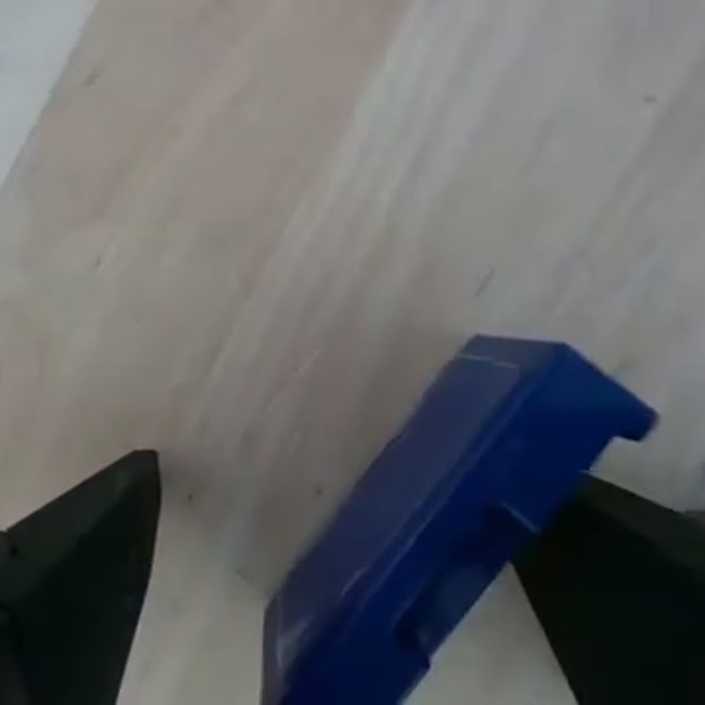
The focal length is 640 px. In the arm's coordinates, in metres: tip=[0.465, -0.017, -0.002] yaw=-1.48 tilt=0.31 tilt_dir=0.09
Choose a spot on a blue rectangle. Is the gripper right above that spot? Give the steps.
Blue rectangle: at (447, 519)
Spot straight below the gripper: (324, 470)
Gap right in the picture ≈ 0.012 m
Gap up in the picture ≈ 0.001 m
Picture right, in the arm's axes = (cos(yaw), sin(yaw)) = (cos(-1.48), sin(-1.48)) = (0.091, -0.996)
Picture up, in the arm's axes = (-sin(yaw), cos(yaw)) = (0.996, 0.091)
Move = gap right × picture right + gap up × picture up = 0.012 × (0.091, -0.996) + 0.001 × (0.996, 0.091) = (0.002, -0.012) m
Target = tip + move = (0.465, -0.017) + (0.002, -0.012) = (0.467, -0.029) m
Distance to move = √(0.002² + (-0.012)²) = 0.012 m
Lined up (within 0.02 m)? 0.012 < 0.02, so yes
